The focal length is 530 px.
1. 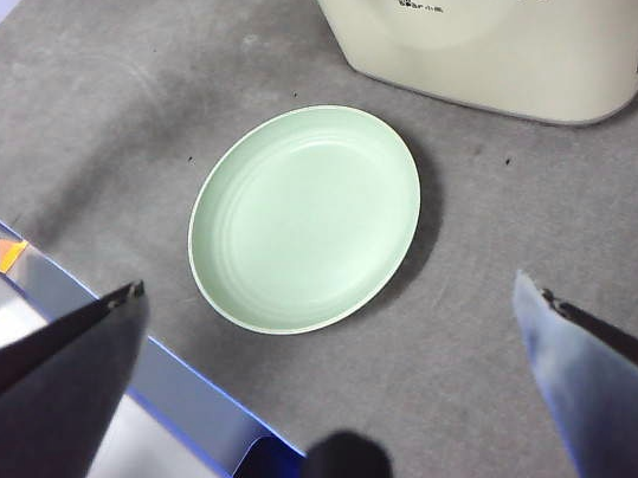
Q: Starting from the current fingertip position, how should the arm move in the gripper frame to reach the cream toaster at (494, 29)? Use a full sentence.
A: To land the fingertips on the cream toaster at (494, 29), translate the gripper 0.098 m to the right, 0.047 m up and 0.231 m forward.
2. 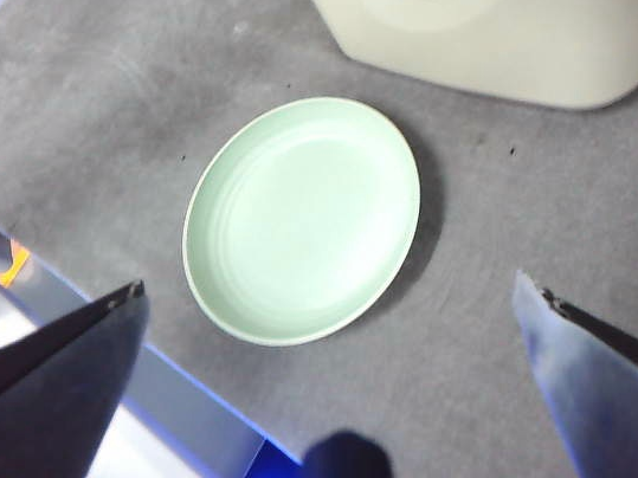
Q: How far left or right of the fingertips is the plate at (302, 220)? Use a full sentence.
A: Lining my fingers up with the plate at (302, 220) takes a sideways move of 0.027 m to the left.
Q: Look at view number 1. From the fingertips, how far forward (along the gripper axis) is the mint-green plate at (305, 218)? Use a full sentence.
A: Only counting the approach direction, the mint-green plate at (305, 218) is forward of the fingertip plane by 0.288 m.
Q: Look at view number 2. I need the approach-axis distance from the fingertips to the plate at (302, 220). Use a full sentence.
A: The fingertips would draw even with the plate at (302, 220) after a forward move of 0.271 m.
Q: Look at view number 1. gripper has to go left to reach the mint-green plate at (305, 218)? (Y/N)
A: Y.
